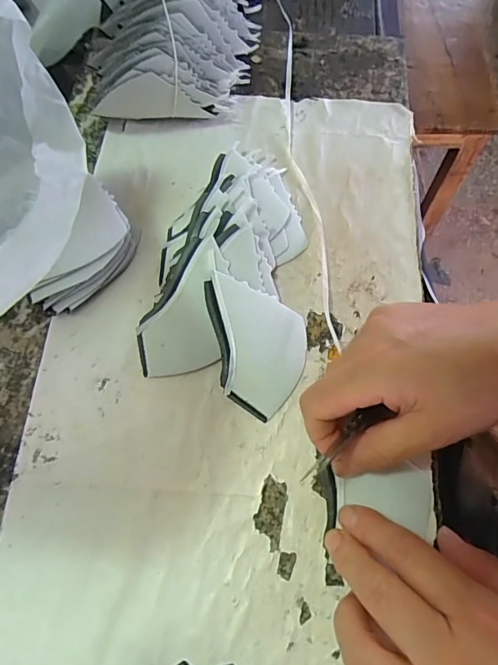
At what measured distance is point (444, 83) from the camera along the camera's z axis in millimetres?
760

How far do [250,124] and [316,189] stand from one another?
8.9cm

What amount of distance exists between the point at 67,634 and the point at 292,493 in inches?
5.50

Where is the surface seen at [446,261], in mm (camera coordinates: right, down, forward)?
(529, -191, 1203)

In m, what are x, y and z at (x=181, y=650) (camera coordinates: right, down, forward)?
(-0.035, 0.166, 0.234)

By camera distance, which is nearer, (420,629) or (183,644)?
(420,629)

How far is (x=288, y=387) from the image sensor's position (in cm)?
28.7

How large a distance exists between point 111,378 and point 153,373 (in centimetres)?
2.8

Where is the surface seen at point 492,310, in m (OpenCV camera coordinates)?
(0.126, -0.011, 0.231)

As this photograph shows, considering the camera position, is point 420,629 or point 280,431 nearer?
point 420,629

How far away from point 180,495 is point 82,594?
7.1 cm

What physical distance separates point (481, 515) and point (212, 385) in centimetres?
22.4

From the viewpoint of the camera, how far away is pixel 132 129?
0.38m

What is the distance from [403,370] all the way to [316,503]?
10.1cm

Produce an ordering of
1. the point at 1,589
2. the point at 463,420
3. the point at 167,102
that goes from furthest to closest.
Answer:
the point at 167,102
the point at 1,589
the point at 463,420

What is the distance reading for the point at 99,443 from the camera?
10.85 inches

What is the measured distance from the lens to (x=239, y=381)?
0.927 ft

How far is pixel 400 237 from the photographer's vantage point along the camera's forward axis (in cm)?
33.5

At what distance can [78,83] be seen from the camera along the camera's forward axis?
40.1 centimetres

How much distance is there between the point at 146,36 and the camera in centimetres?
32.3

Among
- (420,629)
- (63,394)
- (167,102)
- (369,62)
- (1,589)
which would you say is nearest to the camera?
(420,629)

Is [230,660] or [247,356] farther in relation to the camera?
[247,356]

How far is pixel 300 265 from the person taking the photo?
0.33 meters
